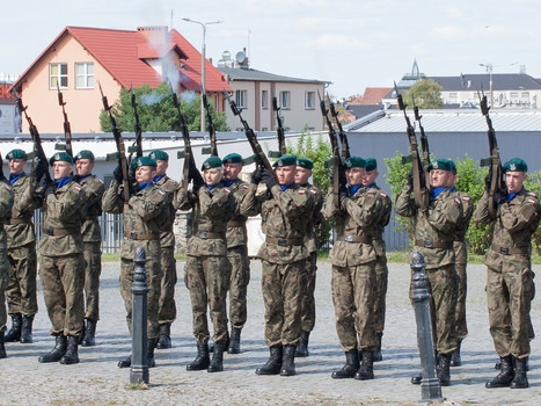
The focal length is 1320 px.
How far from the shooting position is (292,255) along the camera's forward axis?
1101 cm

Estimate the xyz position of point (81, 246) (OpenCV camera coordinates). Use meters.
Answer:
(-1.69, 0.39, 11.86)

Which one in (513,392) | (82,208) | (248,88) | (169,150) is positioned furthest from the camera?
(248,88)

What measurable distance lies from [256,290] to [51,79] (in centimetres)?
4693

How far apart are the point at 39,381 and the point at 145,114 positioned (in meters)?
43.1

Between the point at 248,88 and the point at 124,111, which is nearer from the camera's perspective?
the point at 124,111

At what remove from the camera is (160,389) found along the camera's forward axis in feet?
33.5

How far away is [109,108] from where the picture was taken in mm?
12586

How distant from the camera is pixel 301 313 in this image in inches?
434

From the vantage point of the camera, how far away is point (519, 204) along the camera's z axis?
10214mm

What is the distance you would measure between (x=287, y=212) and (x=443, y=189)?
1.29m

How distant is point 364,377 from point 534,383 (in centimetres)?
136

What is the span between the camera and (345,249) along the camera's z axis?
10.9 metres

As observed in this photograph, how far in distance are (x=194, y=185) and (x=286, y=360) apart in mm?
1988

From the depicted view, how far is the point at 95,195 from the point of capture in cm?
1203

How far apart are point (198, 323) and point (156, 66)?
52462mm

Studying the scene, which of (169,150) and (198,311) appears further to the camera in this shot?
(169,150)

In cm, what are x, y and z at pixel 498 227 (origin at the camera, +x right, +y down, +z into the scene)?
(179, 19, 1034)

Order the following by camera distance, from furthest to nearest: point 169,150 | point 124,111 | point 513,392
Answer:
point 124,111, point 169,150, point 513,392

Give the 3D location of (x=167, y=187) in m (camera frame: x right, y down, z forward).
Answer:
(-0.92, -0.14, 11.79)

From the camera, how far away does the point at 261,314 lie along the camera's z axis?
15.7 metres

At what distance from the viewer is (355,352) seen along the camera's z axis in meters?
10.8

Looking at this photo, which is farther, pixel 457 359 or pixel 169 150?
pixel 169 150
